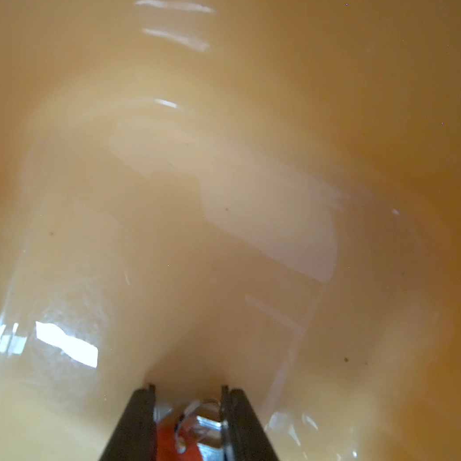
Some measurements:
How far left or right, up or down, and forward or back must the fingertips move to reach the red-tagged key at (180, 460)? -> To get to the red-tagged key at (180, 460): 0.5 centimeters to the left, 1.3 centimeters down and 0.7 centimeters back.
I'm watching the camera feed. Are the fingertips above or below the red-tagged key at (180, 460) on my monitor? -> In the photo, the fingertips are above the red-tagged key at (180, 460).
